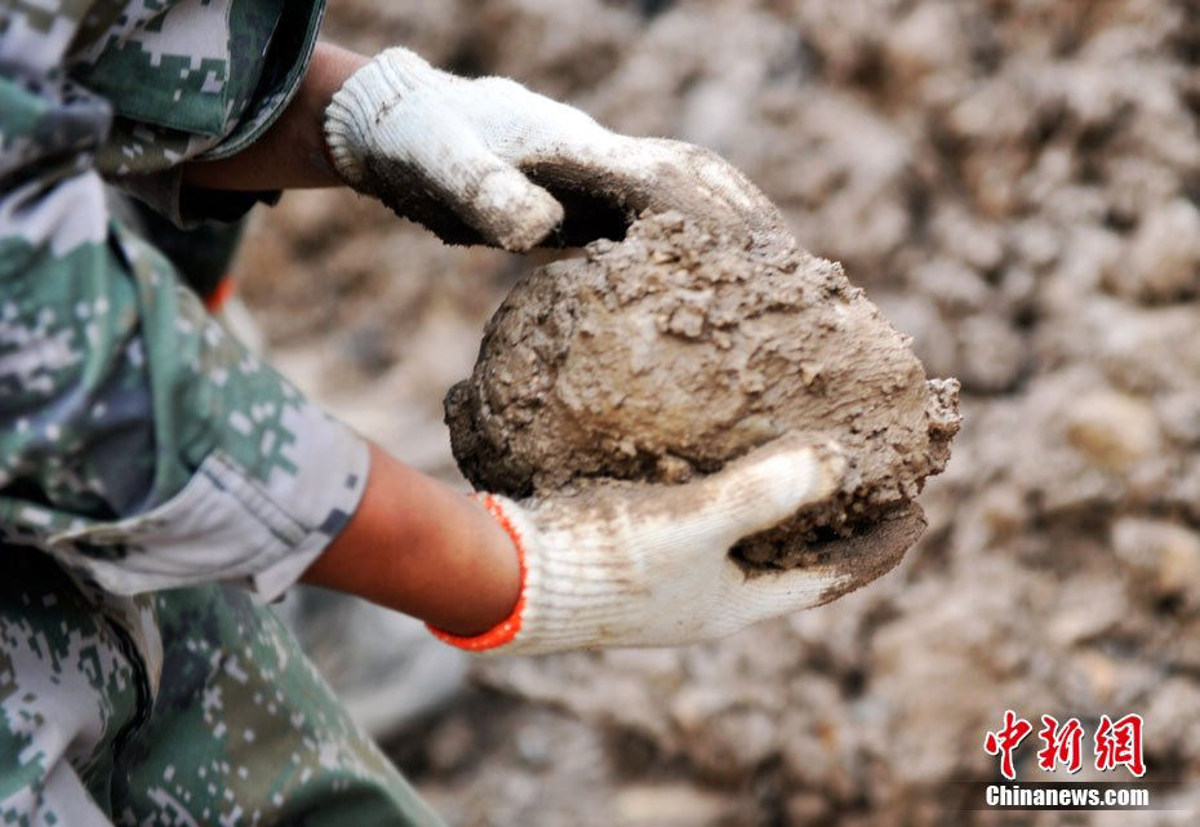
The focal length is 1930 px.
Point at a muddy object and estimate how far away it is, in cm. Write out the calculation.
Location: (701, 376)
Opposite edges: (480, 356), (956, 399)
Size in the image = √((956 - 480)² + (399 - 356)²) = 478 px
Physical size ≈ 19.6 cm
Distance from the camera = focal length × physical size / size in the image = 1930 × 19.6 / 478 = 79.1 cm
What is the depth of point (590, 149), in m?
0.805
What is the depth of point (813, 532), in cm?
80.3
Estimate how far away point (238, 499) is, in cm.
65.0
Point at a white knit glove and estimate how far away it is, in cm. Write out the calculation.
Location: (676, 557)
Opposite edges: (436, 631), (916, 515)
Size in the image = √((916 - 436)² + (631 - 515)²) = 494 px
Physical size ≈ 19.2 cm
Distance from the camera = focal length × physical size / size in the image = 1930 × 19.2 / 494 = 75.0 cm
